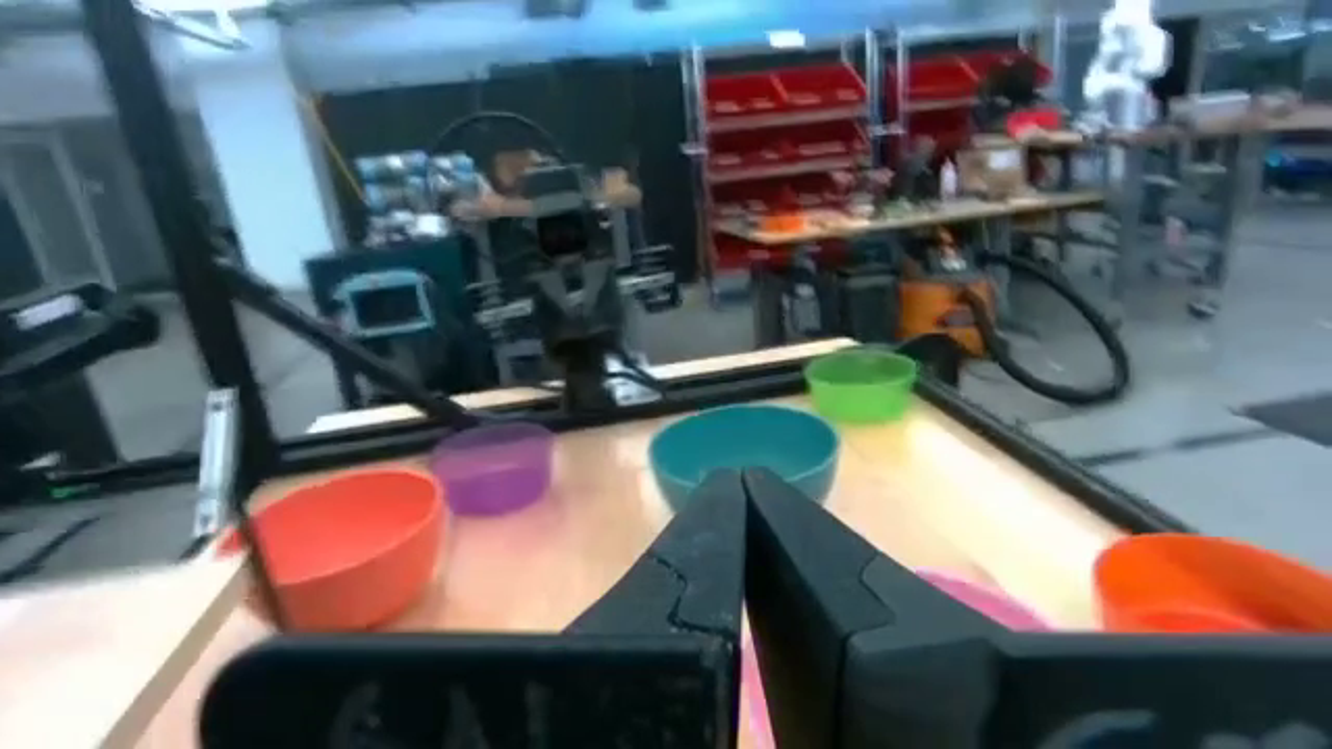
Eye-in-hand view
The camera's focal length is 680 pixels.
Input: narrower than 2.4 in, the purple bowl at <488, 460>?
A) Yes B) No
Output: B) No
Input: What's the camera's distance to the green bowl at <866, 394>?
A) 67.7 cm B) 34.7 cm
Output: A) 67.7 cm
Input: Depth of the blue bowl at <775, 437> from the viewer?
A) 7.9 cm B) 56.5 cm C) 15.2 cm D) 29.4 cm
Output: B) 56.5 cm
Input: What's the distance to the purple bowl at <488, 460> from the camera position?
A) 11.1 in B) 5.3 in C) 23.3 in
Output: C) 23.3 in
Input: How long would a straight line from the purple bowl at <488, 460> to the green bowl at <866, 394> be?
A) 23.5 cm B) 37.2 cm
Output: B) 37.2 cm
